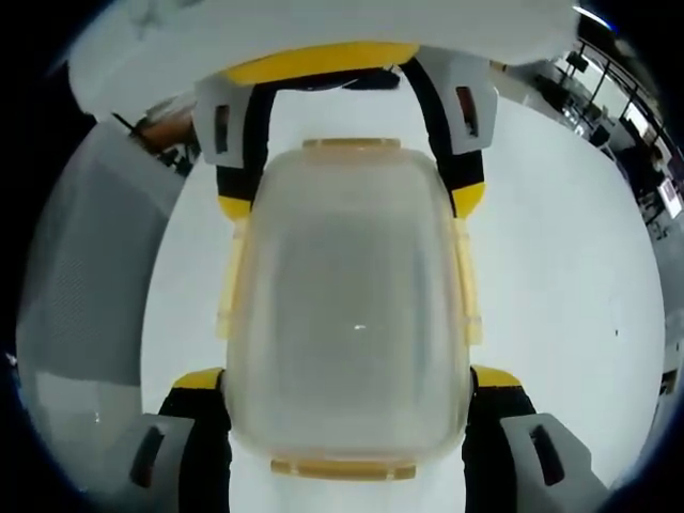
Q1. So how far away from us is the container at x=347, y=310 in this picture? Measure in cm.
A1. About 12.4 cm from the camera.

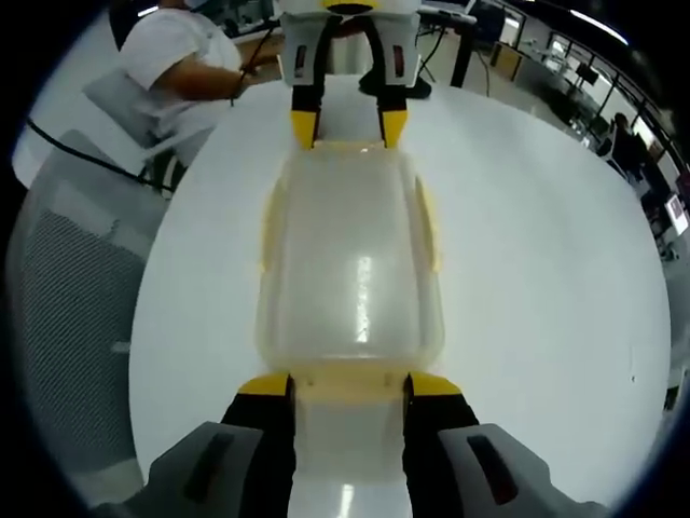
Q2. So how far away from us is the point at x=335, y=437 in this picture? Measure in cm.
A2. About 10.6 cm from the camera.

